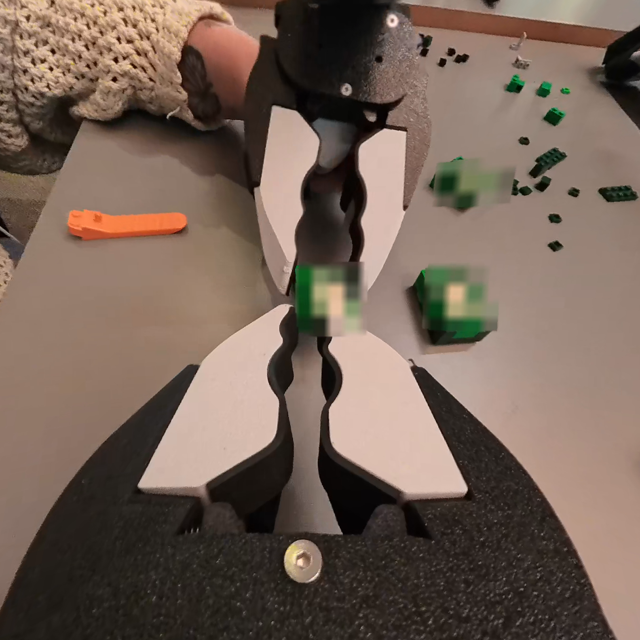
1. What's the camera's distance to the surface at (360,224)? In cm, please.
17.6 cm from the camera.
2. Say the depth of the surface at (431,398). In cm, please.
8.5 cm, roughly.
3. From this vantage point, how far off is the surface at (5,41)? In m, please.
That's 0.223 m.
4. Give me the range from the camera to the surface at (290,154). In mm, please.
Somewhere near 168 mm.
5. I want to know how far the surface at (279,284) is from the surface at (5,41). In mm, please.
approx 261 mm
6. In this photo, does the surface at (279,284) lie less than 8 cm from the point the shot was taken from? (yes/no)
No
